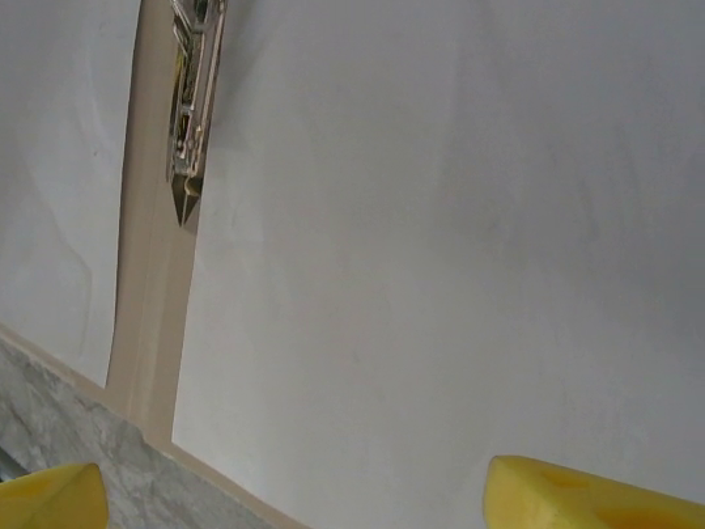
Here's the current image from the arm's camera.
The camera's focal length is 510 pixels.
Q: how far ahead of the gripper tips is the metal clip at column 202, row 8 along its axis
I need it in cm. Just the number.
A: 15.9
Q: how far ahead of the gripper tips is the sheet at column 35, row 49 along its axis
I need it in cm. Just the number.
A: 24.2
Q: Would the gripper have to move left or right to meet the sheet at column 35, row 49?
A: left
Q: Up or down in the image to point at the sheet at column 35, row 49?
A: up
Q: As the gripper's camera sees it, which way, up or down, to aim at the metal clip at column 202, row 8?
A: up
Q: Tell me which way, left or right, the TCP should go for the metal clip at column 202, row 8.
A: left
